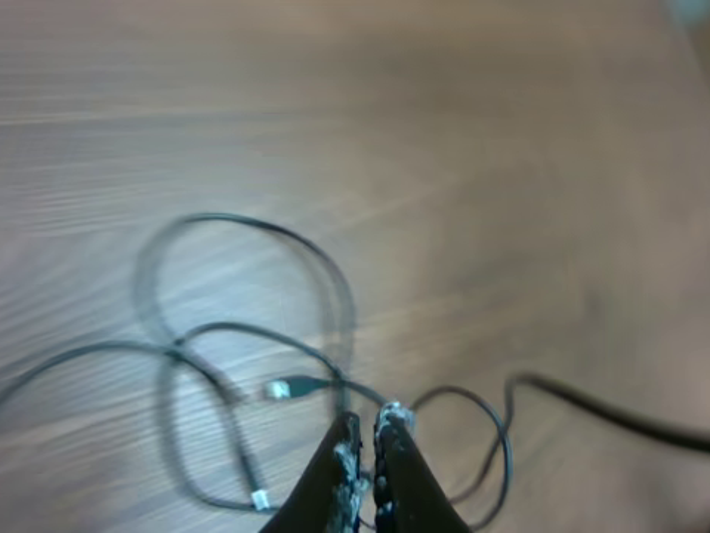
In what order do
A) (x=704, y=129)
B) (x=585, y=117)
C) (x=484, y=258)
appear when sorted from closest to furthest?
1. (x=484, y=258)
2. (x=585, y=117)
3. (x=704, y=129)

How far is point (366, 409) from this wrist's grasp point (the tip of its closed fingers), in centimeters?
33.3

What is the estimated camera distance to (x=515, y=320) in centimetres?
51.2

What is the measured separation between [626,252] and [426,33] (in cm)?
38.2

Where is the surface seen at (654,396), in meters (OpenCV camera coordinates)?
(0.373, 0.161, 0.578)

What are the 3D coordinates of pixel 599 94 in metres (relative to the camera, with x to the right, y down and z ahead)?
(0.362, -0.254, 0.690)

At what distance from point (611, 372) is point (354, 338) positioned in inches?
13.30

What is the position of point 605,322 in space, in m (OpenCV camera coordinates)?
(0.307, 0.068, 0.572)

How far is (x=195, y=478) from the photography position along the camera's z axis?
0.348 meters

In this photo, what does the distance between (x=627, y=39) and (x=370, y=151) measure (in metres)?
0.577

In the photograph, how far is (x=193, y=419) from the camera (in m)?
0.357

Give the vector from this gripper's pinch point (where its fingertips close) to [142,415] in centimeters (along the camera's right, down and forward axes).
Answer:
(-15.3, 7.1, 25.0)

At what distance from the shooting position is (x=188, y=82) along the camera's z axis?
423mm

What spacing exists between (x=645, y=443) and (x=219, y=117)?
0.589 m

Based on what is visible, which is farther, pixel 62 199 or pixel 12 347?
pixel 62 199

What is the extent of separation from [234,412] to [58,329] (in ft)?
0.443

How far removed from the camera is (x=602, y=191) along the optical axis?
24.95 inches

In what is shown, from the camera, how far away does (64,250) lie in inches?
13.79

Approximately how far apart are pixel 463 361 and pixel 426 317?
0.193 feet

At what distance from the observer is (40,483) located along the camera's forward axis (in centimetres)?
31.2

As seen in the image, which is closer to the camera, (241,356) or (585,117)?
(241,356)

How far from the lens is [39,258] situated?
13.49 inches

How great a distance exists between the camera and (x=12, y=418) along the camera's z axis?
1.031 ft

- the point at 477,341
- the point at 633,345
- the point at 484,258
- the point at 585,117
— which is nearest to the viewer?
the point at 477,341

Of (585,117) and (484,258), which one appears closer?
(484,258)

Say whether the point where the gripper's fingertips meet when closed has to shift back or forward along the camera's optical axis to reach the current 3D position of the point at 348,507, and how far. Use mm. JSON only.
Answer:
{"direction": "back", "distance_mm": 32}

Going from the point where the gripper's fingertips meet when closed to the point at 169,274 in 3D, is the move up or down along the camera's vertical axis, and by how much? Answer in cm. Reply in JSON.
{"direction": "up", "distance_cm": 2.8}
